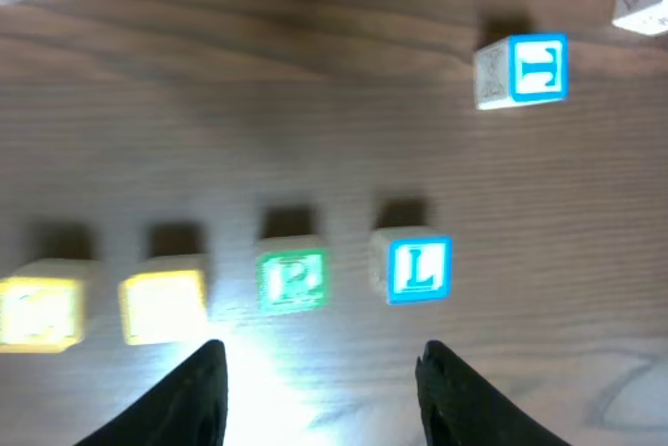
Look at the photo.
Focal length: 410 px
Depth-wise, along the approach, the yellow cube @ (162,299) lies in front of the fingers by 71mm.
The sideways correction needed to align the end effector with the blue-faced cube @ (521,63) is 93mm right.
From the hand's current position, the white cube @ (652,13) is to the right.
I need to move sideways to line up with the yellow cube @ (162,299), and the move is 66mm left.
Along where the gripper points, the separation between its tips and the white cube @ (652,13) is 166mm.
